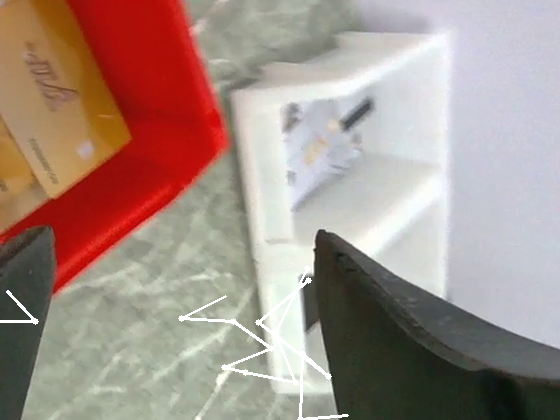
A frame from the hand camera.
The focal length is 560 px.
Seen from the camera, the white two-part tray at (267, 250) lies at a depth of 15.0 inches.
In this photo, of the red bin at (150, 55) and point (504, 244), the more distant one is point (504, 244).
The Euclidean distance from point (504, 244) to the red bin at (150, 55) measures 18.8 inches.
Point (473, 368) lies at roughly 2.7 inches from the camera.
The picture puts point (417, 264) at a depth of 20.0 inches.
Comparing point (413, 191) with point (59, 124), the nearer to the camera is point (59, 124).
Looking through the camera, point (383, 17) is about 17.6 inches away.
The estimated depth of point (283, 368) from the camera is 17.2 inches.
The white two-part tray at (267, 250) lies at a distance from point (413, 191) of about 5.1 inches.
